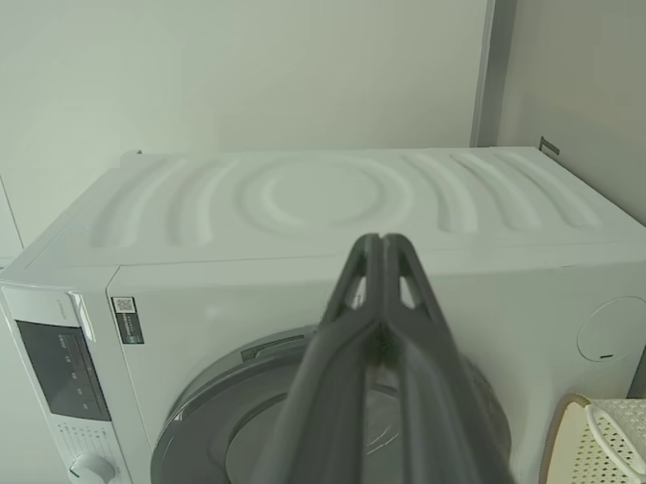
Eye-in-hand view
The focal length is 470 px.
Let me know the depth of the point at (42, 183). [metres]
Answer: 1.131
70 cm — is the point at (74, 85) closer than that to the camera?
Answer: no
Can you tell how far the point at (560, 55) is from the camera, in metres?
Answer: 0.829
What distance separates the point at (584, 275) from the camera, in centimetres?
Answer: 54.6
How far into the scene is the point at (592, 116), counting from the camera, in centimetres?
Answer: 73.6
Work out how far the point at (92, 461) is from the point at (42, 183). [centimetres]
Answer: 74.5
